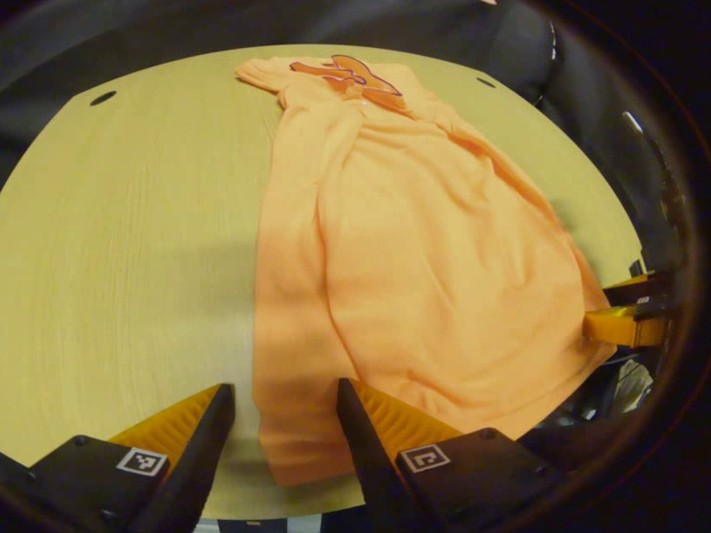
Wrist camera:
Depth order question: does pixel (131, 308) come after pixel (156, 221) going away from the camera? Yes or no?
no
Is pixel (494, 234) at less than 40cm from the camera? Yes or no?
yes
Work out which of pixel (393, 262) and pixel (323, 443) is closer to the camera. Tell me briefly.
Pixel (323, 443), it seems.
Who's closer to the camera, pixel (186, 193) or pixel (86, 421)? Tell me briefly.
Pretty sure it's pixel (86, 421).
